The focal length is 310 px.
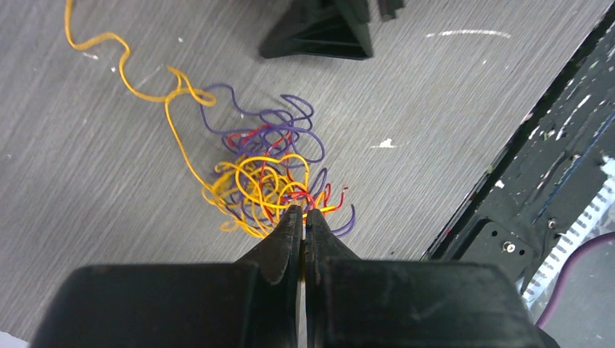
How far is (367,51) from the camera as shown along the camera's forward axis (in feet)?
0.661

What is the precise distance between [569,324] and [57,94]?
1.797ft

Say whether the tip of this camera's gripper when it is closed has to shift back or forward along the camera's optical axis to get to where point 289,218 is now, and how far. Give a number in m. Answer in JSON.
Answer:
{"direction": "back", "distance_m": 0.025}

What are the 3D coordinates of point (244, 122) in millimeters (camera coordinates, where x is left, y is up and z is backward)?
(52, 45, -260)

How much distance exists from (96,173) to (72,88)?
6.8cm

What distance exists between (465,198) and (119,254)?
32.2cm

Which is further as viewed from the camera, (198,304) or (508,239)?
(508,239)

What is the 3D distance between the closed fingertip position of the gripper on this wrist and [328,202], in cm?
13.7

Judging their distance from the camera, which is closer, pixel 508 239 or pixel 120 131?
pixel 120 131

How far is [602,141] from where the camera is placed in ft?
1.004

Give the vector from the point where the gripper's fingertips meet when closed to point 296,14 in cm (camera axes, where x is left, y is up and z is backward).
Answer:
(0.4, 11.2, -3.2)

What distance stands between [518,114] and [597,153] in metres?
0.098

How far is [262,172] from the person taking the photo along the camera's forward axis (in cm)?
25.4

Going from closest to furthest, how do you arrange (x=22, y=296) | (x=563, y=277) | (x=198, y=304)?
(x=198, y=304), (x=22, y=296), (x=563, y=277)

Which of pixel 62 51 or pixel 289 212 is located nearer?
pixel 289 212

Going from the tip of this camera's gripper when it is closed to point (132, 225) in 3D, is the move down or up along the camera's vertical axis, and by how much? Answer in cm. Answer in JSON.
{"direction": "down", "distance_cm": 2.5}

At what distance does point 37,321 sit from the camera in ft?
0.888

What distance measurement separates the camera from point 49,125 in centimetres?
24.0

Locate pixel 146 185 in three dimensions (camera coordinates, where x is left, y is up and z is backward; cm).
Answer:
(13.4, -0.8, -25.9)

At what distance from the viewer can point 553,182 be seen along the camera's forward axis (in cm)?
31.0

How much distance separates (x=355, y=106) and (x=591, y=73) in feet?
0.757

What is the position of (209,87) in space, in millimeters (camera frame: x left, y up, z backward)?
(78, 71, -250)

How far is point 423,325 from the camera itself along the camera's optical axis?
0.100 feet

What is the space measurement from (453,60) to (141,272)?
30.2 centimetres

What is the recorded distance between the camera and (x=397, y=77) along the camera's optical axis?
0.269 m

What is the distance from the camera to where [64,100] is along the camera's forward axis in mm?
238

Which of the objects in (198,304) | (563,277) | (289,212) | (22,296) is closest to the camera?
(198,304)
